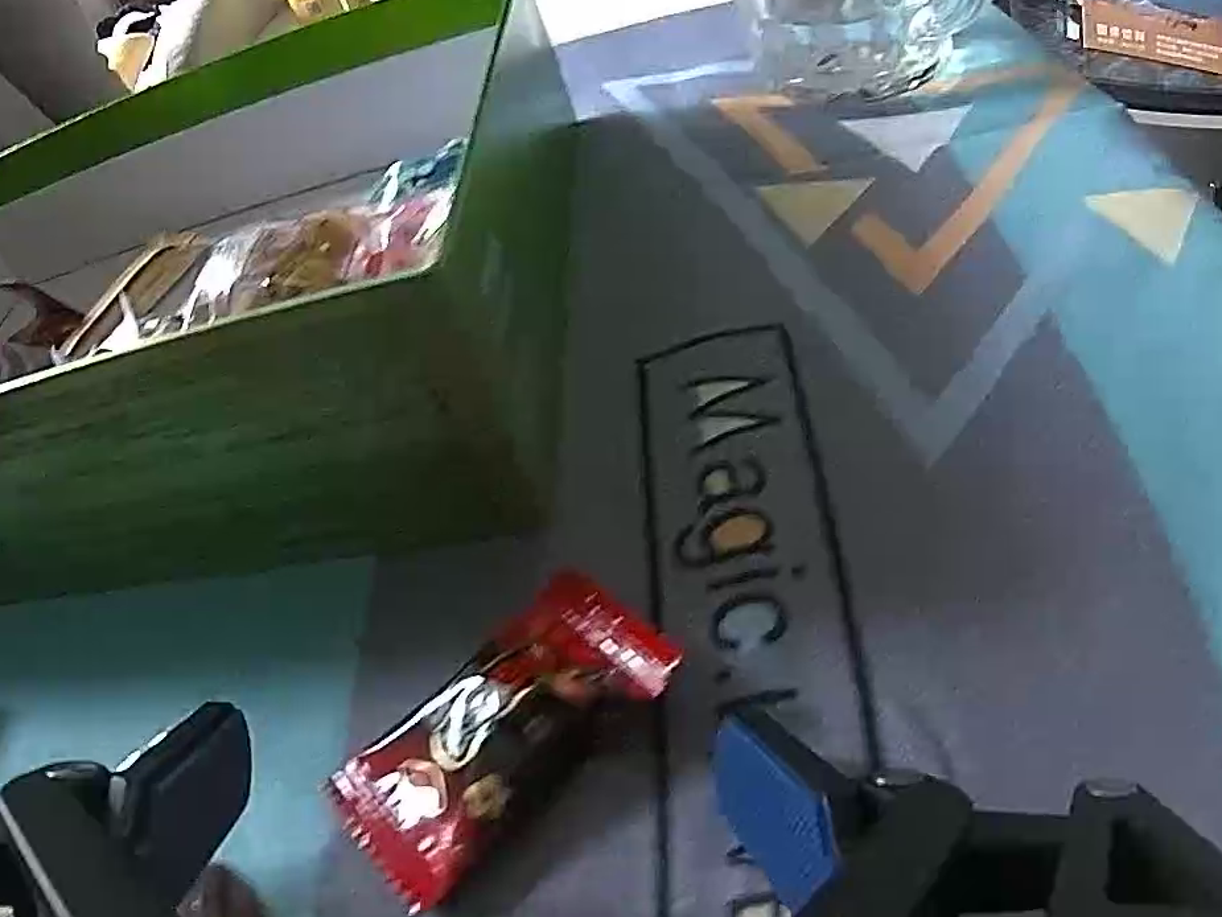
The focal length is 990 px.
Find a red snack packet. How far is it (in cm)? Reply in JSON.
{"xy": [424, 800], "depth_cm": 15.6}
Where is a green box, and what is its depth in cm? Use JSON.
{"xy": [381, 412], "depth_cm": 18.9}
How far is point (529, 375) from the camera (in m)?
0.213
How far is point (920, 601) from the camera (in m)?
0.166
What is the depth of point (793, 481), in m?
0.196
